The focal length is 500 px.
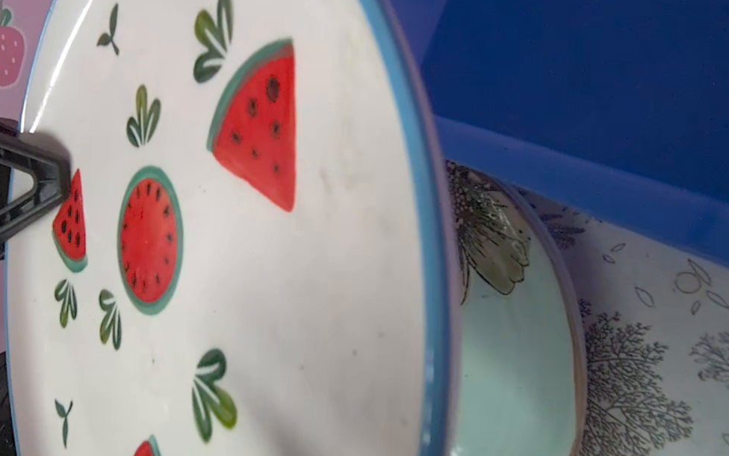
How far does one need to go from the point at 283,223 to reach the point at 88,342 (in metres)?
0.11

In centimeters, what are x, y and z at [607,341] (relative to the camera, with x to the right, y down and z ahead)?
(9.3, 4.3, 24.3)

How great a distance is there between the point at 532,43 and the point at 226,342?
21.9 cm

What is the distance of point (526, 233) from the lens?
9.24 inches

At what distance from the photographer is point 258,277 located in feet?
0.34

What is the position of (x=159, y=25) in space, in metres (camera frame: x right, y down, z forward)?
(-0.057, -0.054, 0.131)

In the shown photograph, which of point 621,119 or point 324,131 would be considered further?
point 621,119

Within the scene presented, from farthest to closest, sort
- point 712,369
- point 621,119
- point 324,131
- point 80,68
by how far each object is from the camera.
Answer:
point 621,119, point 712,369, point 80,68, point 324,131

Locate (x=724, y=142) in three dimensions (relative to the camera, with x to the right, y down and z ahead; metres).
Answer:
(0.122, -0.029, 0.222)

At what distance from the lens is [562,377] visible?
0.764 ft

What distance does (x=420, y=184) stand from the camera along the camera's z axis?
0.07m

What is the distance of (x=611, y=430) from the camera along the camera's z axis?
23.8 cm

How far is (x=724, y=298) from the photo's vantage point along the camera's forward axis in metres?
0.22

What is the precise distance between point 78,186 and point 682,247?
0.18m

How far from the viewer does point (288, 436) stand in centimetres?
9.1

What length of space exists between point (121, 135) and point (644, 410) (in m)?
0.22

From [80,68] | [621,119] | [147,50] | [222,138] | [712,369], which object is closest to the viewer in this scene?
[222,138]

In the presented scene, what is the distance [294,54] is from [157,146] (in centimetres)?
6.3

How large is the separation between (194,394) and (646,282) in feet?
0.62

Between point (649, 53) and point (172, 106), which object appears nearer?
point (172, 106)

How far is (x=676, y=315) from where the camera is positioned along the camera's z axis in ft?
0.75

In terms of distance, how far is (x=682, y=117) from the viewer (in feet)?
0.76

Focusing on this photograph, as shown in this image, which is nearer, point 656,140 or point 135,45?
point 135,45
